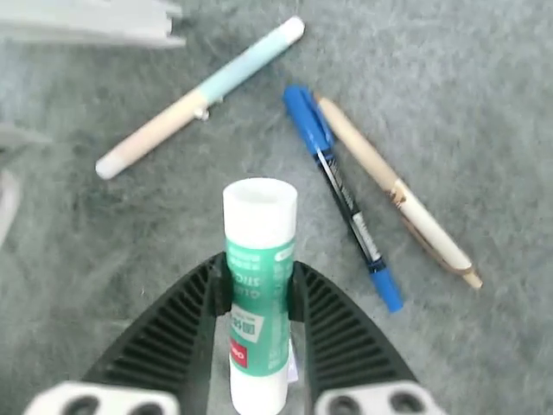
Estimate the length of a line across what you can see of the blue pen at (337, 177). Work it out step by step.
Real size ~ 14.5 cm
Endpoints: (292, 86), (402, 307)
Apparent size = sqrt((402 - 292)**2 + (307 - 86)**2) = 247 px
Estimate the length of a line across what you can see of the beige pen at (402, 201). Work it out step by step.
Real size ~ 14.3 cm
Endpoints: (319, 104), (477, 288)
Apparent size = sqrt((477 - 319)**2 + (288 - 104)**2) = 243 px
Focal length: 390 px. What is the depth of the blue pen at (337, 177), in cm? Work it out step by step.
Distance from the camera = focal length * real size / apparent size = 390 * 14.5 / 247 = 22.9 cm
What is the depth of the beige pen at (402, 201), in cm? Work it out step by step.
Distance from the camera = focal length * real size / apparent size = 390 * 14.3 / 243 = 23.0 cm
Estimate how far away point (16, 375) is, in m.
0.226
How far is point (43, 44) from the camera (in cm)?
24.0
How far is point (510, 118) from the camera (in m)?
0.237
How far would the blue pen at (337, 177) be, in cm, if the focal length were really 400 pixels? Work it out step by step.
Distance from the camera = focal length * real size / apparent size = 400 * 14.5 / 247 = 23.5 cm
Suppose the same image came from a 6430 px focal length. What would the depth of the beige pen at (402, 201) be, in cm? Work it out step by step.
Distance from the camera = focal length * real size / apparent size = 6430 * 14.3 / 243 = 378.4 cm
